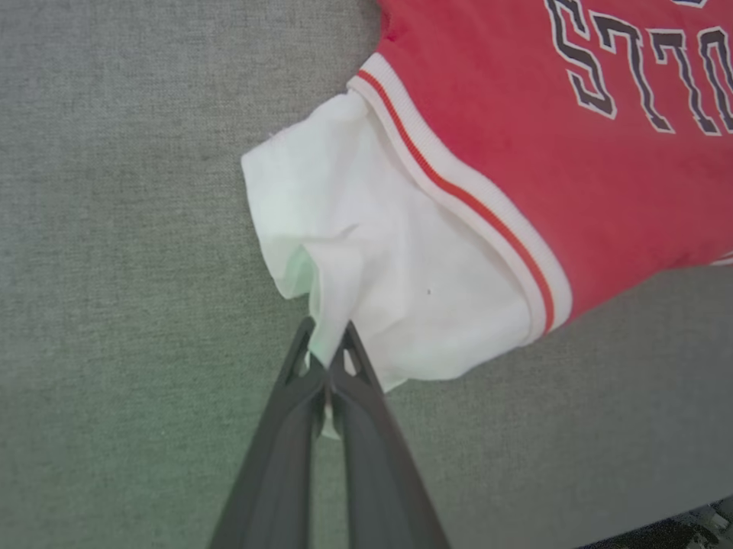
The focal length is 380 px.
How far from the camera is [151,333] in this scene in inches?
4.77

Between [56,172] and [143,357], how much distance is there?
7.1 cm

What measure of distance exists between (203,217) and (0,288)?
70mm

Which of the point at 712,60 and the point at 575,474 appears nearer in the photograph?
the point at 575,474

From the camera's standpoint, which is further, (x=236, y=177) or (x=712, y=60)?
(x=712, y=60)

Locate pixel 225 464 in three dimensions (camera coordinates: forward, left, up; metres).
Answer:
(0.125, 0.048, -0.065)

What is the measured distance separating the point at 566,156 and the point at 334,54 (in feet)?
0.33

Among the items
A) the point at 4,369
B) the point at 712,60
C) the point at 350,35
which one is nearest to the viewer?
the point at 4,369

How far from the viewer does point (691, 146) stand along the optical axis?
17.8 centimetres

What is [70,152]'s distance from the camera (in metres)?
0.12

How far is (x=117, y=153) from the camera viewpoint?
0.401 feet

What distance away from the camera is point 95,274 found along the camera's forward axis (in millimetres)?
118

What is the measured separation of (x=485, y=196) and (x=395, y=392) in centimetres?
7.7

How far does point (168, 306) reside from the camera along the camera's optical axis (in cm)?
12.3

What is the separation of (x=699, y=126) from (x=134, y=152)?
0.814ft

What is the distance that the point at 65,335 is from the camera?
115 millimetres

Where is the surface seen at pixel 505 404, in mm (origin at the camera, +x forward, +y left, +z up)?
(149, -52, -49)

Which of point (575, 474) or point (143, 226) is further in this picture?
point (575, 474)

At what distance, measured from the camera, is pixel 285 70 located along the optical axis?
0.455 feet

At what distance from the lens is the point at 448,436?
143 mm

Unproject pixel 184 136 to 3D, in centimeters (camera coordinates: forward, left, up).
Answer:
(12.8, 6.6, 5.0)

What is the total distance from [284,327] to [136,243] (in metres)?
0.06

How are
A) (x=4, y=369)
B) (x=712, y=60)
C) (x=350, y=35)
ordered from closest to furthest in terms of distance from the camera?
(x=4, y=369) → (x=350, y=35) → (x=712, y=60)
